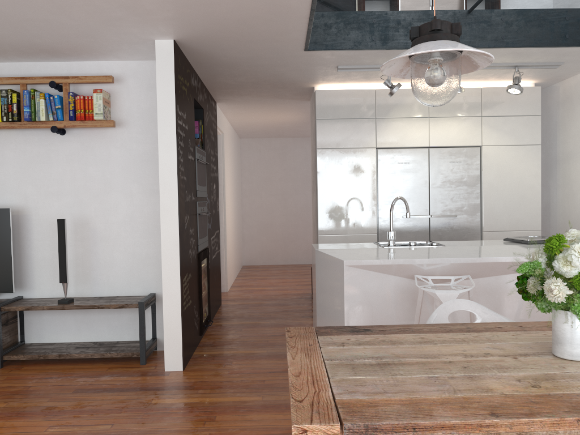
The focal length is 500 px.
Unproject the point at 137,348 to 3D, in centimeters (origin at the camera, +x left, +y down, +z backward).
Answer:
(125, 108, -414)

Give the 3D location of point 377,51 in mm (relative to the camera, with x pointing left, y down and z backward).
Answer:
(-726, -1375, -4168)

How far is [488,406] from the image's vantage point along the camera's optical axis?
1340mm

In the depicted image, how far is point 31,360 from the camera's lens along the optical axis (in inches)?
164

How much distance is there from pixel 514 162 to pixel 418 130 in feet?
3.55

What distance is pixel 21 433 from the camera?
2.86 metres

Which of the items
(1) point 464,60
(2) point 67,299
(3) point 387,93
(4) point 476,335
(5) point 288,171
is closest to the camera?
(1) point 464,60

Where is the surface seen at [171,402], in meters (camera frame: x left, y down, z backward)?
(0.77, 1.20, -3.24)

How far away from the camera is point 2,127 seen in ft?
13.6

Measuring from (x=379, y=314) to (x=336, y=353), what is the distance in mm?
1738

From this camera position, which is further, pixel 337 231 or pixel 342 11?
pixel 337 231

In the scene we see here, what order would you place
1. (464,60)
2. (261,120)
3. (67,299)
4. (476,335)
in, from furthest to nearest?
(261,120) → (67,299) → (476,335) → (464,60)

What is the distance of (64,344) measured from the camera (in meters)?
4.30

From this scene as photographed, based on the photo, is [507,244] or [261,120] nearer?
[507,244]

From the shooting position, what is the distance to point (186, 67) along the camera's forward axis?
13.8 feet

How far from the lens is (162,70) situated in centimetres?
376

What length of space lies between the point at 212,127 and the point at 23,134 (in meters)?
2.07

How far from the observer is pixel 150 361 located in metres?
4.10

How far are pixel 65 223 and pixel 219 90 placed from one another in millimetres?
2283

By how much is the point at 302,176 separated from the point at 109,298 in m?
6.10

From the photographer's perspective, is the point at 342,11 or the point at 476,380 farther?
the point at 342,11

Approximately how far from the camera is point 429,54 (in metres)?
1.64

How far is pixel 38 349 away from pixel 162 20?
2.84 meters
